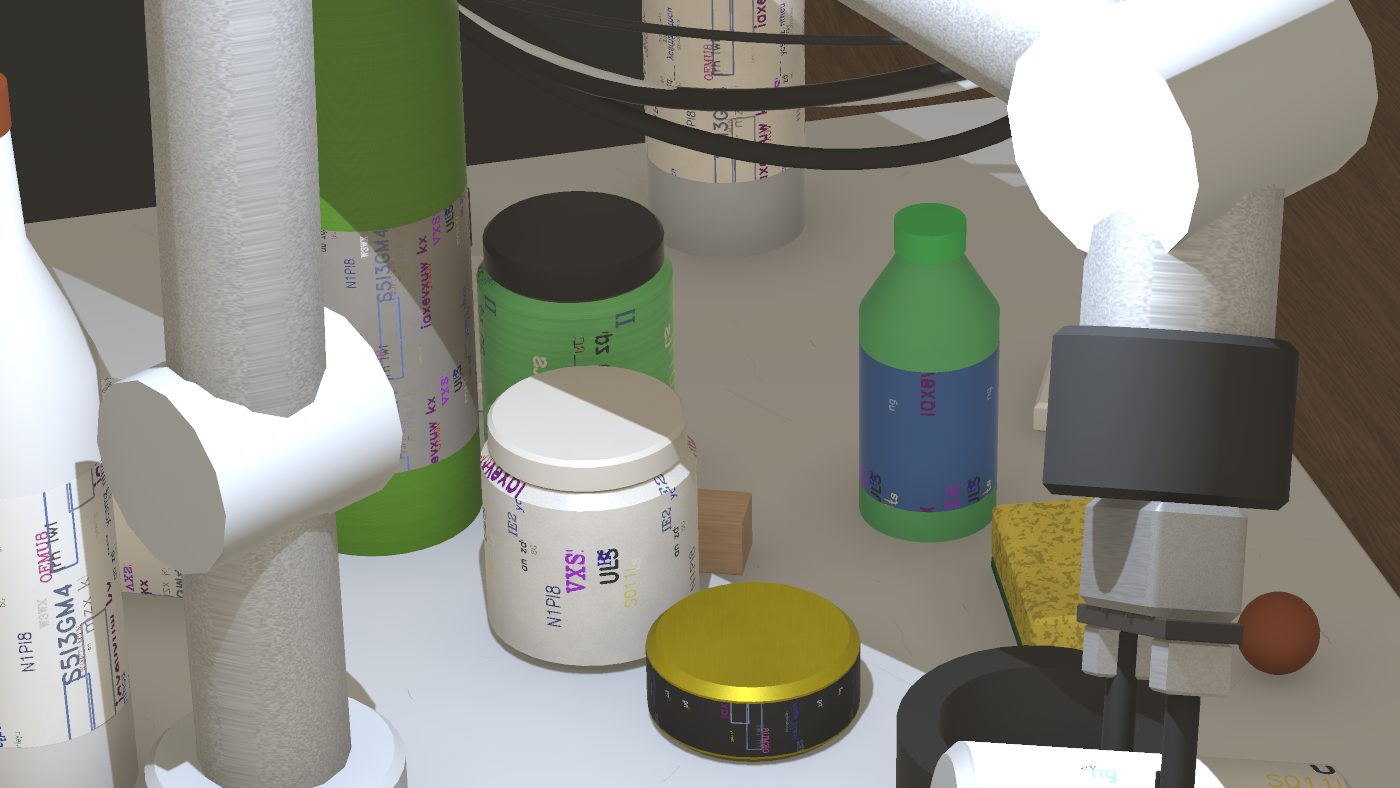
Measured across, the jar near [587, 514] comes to nine centimetres.
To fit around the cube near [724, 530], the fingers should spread two centimetres.
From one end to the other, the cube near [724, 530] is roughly four centimetres.
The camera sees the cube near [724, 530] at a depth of one hundred eighty-six centimetres.
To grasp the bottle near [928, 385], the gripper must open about six centimetres.
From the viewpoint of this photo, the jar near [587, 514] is one hundred seventy-seven centimetres away.
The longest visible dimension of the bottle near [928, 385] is fifteen centimetres.
